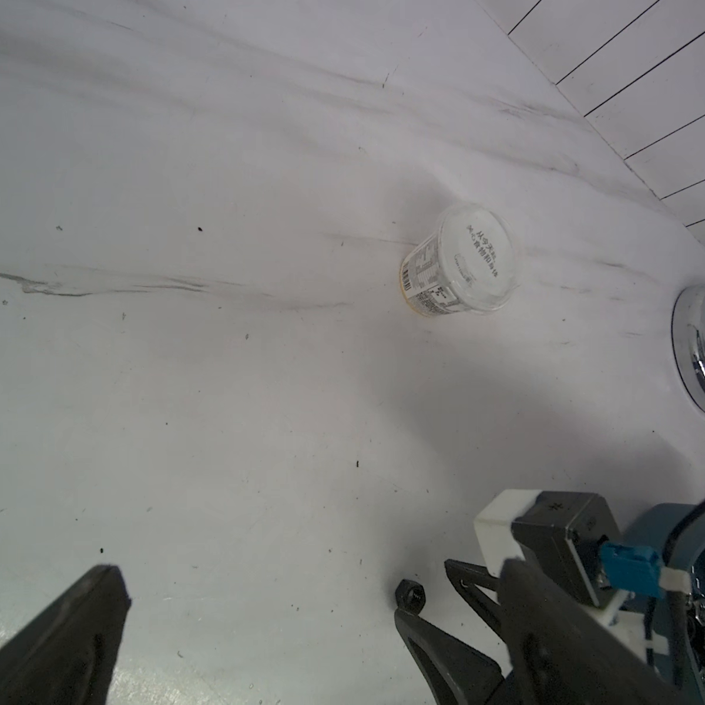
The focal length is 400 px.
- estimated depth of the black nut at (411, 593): 0.267 metres
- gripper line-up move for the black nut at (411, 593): 0.075 metres right, 0.167 metres down
